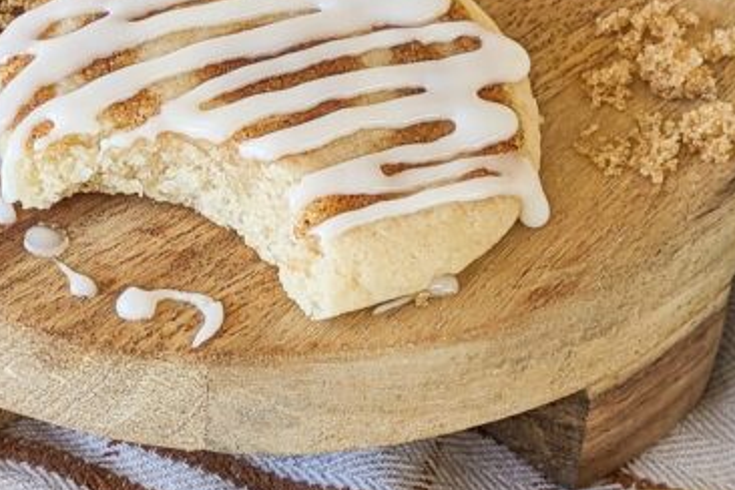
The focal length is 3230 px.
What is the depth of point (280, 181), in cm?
52.7
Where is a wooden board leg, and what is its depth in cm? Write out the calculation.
Position in the image: (615, 412)
Opposite edges: (529, 460), (723, 330)
Span in the image = √((723 - 529)² + (460 - 330)²) = 234 px
Actual span ≈ 4.1 cm
Distance from the camera = focal length × actual span / span in the image = 3230 × 4.1 / 234 = 56.6 cm
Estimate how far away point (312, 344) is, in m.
0.517
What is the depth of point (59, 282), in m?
0.526
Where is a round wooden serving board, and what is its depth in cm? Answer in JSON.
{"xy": [266, 374], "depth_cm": 51.8}
